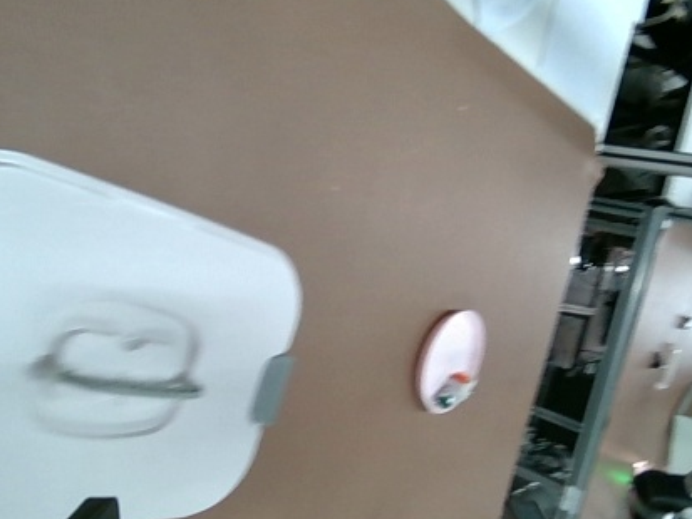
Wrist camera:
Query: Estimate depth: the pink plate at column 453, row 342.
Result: The depth is 108.2 cm.
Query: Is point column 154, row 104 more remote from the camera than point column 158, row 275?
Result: Yes
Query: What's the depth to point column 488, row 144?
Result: Roughly 105.4 cm from the viewpoint.
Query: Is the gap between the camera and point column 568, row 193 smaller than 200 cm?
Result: Yes
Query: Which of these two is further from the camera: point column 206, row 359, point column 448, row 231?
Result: The farther one is point column 448, row 231.
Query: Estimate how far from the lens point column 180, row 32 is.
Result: Point column 180, row 32 sits about 60.1 cm away.
